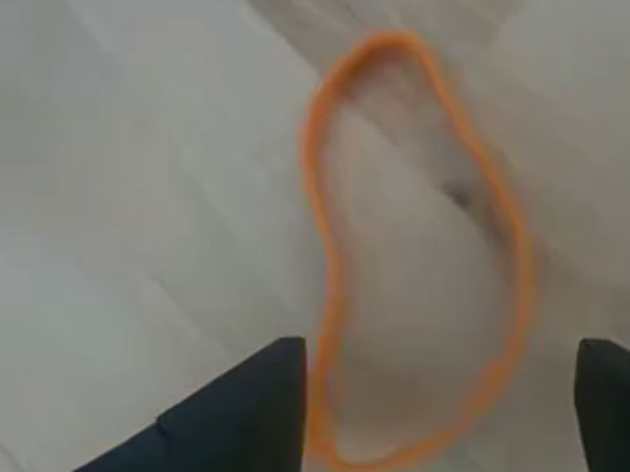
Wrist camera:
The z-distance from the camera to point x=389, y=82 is 4.8 in.
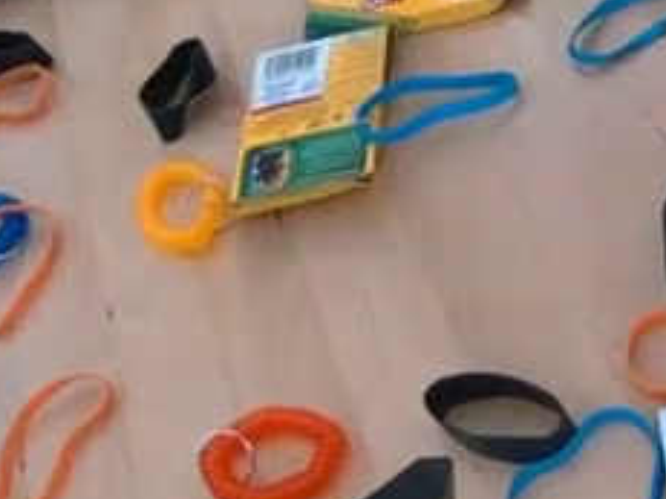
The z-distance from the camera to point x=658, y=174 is 14.5 in.
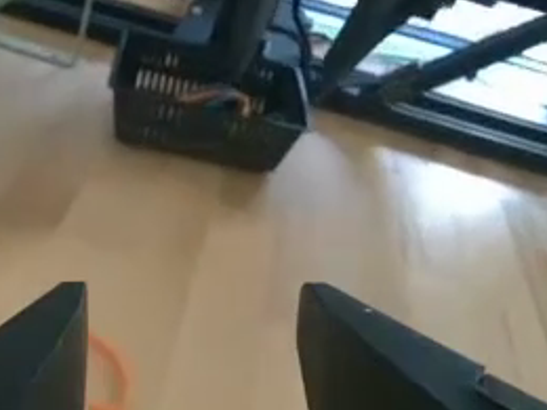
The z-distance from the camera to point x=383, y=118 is 26.9 in.
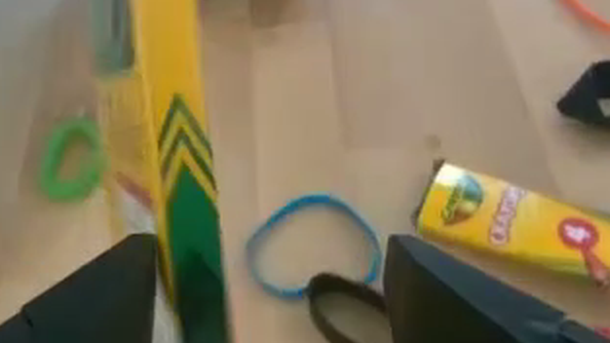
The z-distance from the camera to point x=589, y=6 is 14.7 in.
